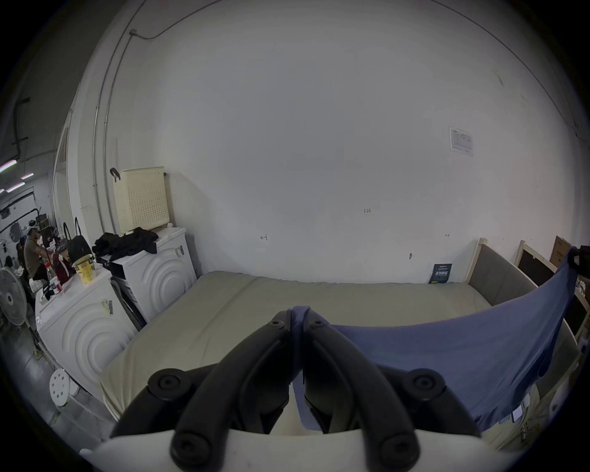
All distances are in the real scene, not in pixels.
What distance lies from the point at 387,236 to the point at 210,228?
4.050ft

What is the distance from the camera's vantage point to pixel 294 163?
95.3 cm

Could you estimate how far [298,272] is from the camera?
46.99 inches

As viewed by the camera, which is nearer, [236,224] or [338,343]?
[338,343]

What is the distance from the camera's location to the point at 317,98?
790mm

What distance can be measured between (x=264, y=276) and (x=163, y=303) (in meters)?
0.75

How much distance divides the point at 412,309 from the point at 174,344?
1.22m

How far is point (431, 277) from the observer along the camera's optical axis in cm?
100.6

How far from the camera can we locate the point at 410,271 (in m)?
1.03

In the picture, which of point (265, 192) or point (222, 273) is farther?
point (222, 273)

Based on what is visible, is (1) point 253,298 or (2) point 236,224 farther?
(2) point 236,224

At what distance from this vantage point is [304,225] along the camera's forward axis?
1071 mm

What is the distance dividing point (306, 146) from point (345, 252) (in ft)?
2.24

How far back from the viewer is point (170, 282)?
0.96 metres

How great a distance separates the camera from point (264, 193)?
3.453 ft

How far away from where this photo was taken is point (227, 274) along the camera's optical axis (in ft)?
3.88

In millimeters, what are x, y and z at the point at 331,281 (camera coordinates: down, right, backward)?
(307, 245, -1154)

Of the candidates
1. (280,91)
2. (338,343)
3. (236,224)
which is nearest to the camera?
(338,343)

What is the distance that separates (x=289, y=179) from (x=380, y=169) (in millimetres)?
535

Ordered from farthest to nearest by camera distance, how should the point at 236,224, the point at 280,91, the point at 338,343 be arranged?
the point at 236,224, the point at 280,91, the point at 338,343

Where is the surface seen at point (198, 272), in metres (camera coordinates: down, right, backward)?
(0.322, -0.882, -1.414)

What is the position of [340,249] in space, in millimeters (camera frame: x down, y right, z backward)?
(82, 287, -1075)

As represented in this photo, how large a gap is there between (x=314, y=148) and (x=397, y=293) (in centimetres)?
99.6
